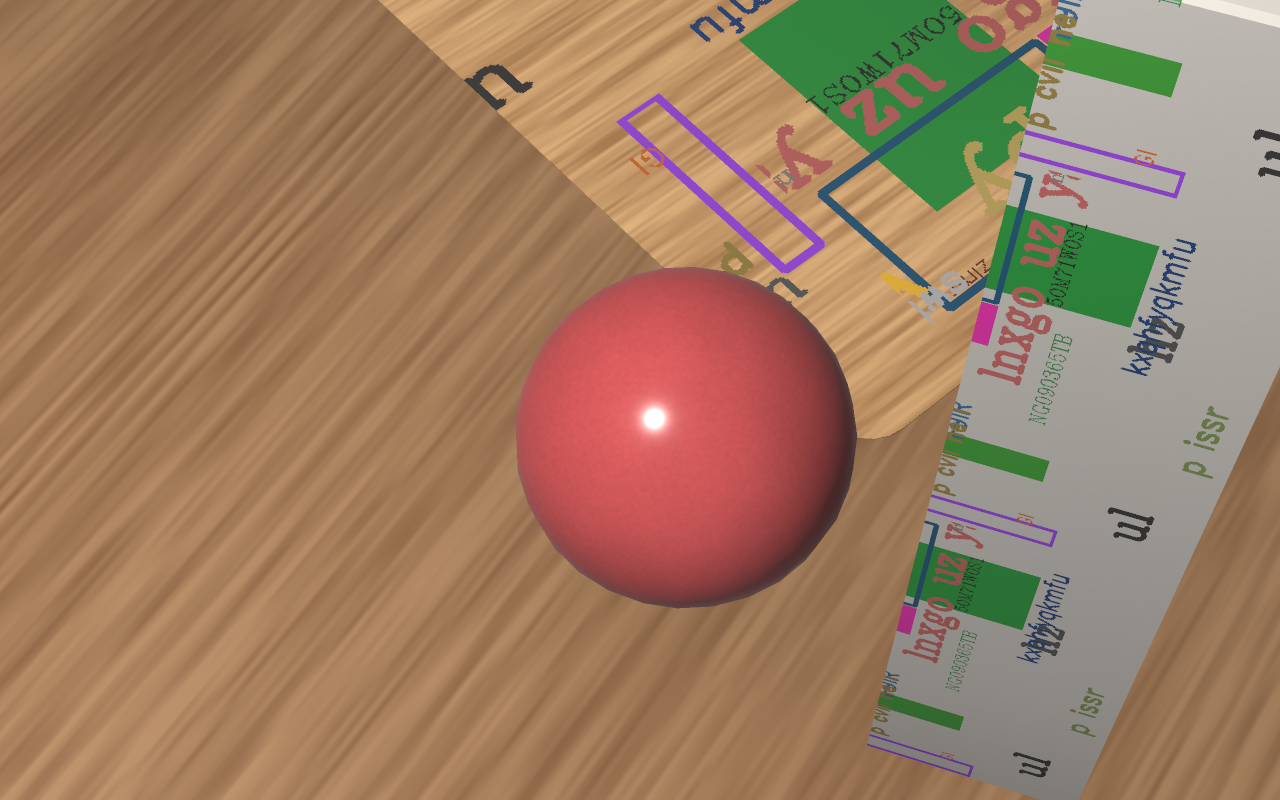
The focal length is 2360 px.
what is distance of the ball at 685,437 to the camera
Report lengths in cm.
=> about 36.5 centimetres
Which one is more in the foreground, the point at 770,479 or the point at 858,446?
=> the point at 770,479
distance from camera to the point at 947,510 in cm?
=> about 32.5 centimetres
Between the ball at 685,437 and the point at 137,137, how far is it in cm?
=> about 15.3 centimetres
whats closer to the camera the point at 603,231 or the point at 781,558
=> the point at 781,558
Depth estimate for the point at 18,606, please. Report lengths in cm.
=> about 40.5 centimetres
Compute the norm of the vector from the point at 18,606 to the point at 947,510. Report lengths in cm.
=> about 17.0 centimetres
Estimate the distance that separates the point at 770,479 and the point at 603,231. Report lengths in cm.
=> about 9.7 centimetres
